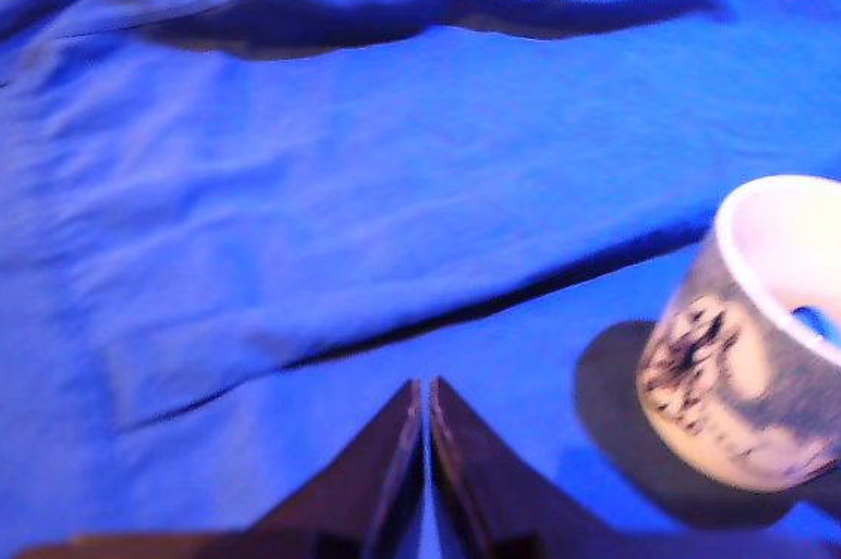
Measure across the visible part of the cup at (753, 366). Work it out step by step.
Physical span ≈ 10.4 cm
Edge pixels: (753, 181), (753, 489)
Apparent span = 489 − 181 = 308 px
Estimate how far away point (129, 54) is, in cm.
34.5
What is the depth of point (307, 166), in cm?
31.7
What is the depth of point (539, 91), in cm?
37.9
